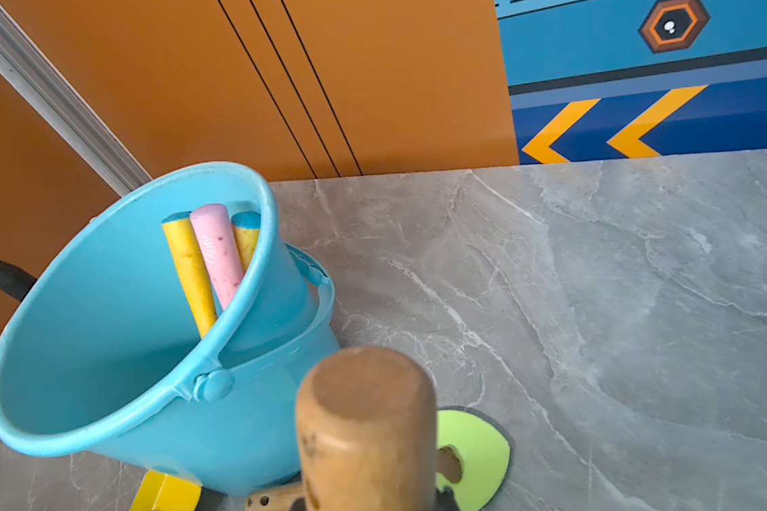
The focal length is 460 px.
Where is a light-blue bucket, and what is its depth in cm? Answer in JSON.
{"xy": [107, 379], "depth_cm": 36.3}
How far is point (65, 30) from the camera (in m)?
0.572
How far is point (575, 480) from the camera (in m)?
0.298
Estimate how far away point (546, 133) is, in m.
0.475
